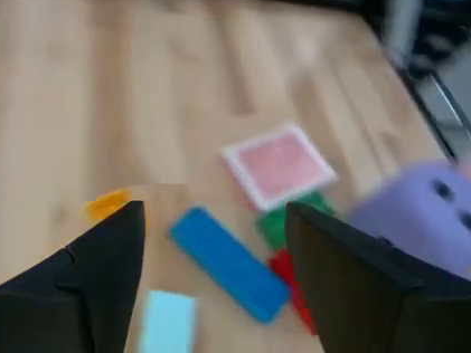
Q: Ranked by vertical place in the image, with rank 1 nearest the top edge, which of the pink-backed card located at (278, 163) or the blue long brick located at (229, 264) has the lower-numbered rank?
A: the pink-backed card
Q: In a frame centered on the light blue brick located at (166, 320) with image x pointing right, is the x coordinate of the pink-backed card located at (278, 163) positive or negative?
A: positive
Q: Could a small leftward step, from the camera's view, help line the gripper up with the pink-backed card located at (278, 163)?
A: no
